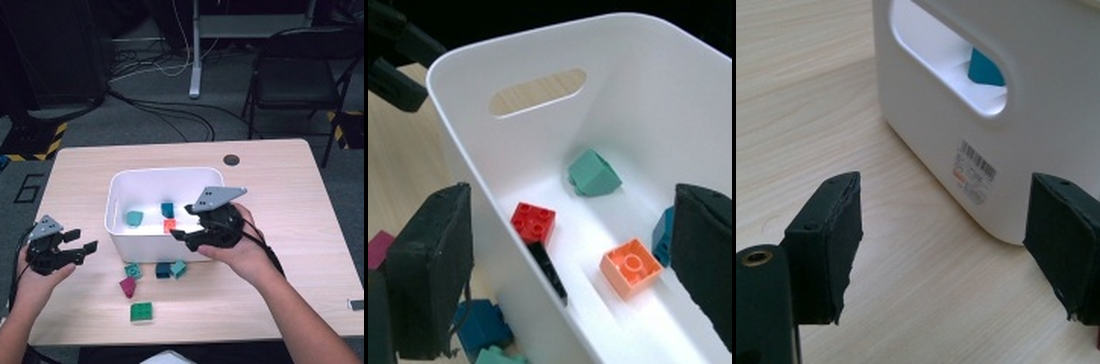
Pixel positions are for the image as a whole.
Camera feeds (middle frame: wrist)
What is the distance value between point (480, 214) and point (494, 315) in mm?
98

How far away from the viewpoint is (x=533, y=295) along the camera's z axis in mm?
155

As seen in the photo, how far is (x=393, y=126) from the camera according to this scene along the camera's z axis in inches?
15.55

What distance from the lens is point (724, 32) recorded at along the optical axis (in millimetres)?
1705

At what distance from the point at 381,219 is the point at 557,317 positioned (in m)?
0.237

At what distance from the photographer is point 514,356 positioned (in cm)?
25.1

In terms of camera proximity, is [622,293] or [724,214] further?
[622,293]

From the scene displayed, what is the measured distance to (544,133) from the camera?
1.042 feet

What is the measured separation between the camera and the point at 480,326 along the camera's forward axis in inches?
9.33

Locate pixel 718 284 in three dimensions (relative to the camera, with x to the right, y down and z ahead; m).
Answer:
(0.035, 0.021, 0.080)

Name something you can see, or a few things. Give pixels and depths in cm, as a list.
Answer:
- orange brick [633,266]: 28.5 cm
- red brick [533,221]: 29.8 cm

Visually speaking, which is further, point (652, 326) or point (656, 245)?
point (656, 245)

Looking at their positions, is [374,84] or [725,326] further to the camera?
[374,84]

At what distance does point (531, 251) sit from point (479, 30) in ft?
3.300

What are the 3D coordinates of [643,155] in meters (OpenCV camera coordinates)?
(0.082, -0.024, 0.339)

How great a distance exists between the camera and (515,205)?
1.100 feet

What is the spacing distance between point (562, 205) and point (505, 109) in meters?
0.150

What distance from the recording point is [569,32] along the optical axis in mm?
264
